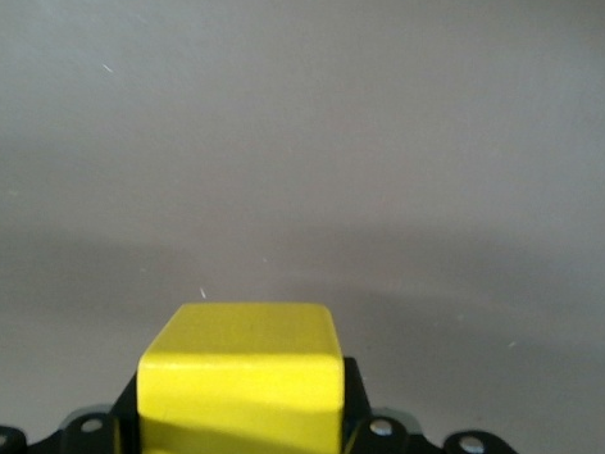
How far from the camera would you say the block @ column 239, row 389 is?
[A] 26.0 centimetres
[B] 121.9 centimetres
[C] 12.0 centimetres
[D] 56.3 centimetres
[C] 12.0 centimetres
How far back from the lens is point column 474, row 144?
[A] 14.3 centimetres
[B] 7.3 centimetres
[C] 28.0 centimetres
[C] 28.0 centimetres
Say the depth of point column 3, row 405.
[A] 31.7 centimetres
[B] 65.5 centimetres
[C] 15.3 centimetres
[A] 31.7 centimetres
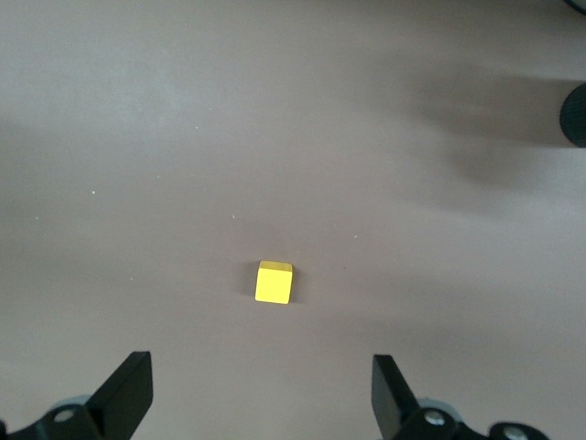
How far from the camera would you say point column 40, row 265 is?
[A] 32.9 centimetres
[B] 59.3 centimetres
[B] 59.3 centimetres
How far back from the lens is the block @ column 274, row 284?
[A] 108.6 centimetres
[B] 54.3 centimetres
[B] 54.3 centimetres
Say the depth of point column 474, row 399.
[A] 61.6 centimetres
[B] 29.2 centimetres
[A] 61.6 centimetres
